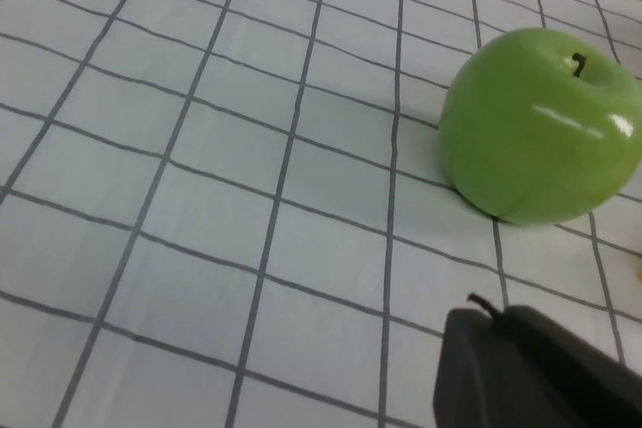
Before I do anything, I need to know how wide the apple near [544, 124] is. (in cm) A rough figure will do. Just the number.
8

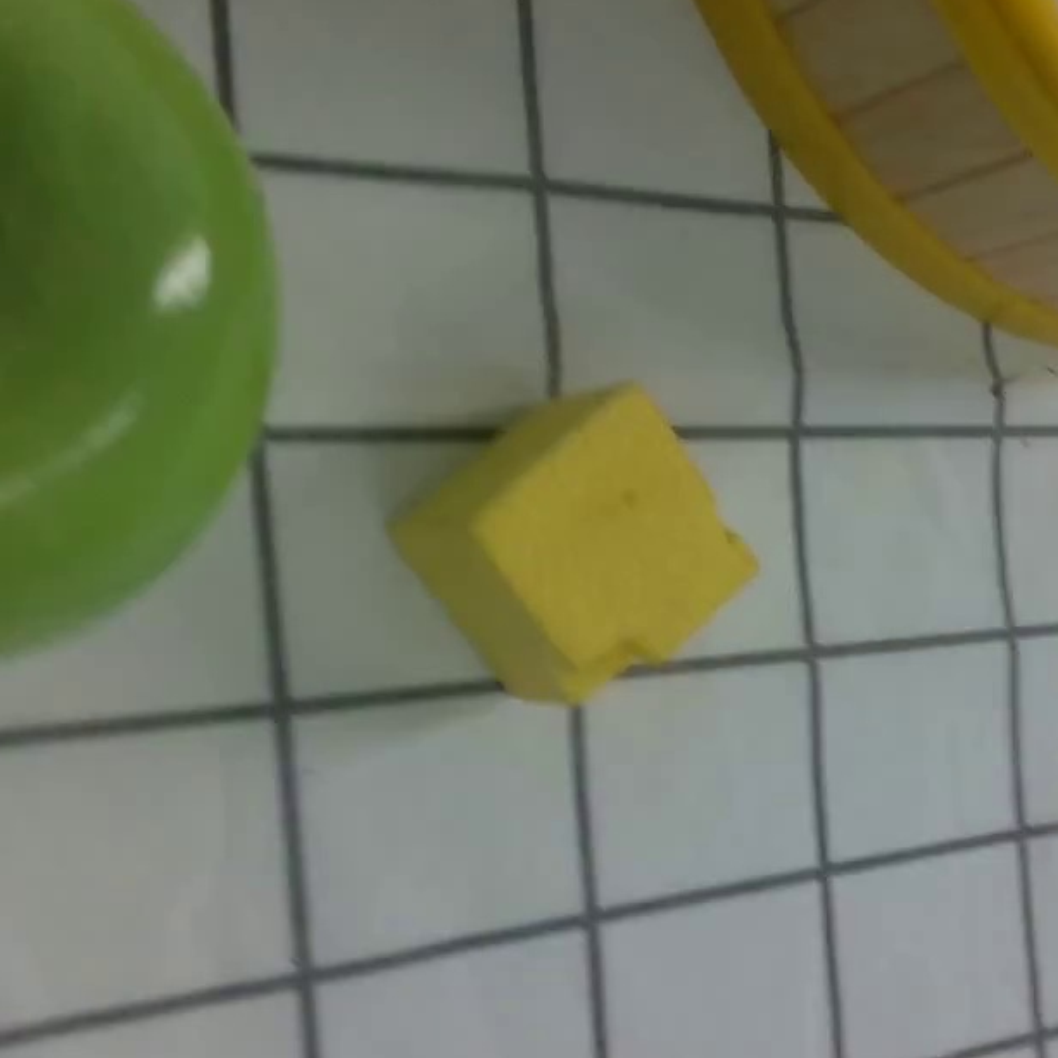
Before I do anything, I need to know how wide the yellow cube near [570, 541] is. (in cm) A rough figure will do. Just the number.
5

